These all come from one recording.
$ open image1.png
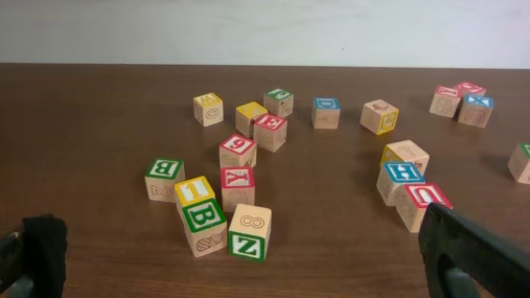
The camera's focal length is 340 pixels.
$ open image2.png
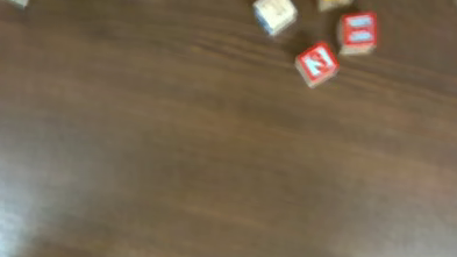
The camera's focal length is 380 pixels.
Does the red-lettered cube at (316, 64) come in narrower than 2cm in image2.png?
no
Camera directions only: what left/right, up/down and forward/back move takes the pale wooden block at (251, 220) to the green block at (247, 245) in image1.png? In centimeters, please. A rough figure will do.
left 0cm, down 2cm, back 1cm
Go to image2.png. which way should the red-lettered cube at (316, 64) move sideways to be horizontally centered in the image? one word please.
left
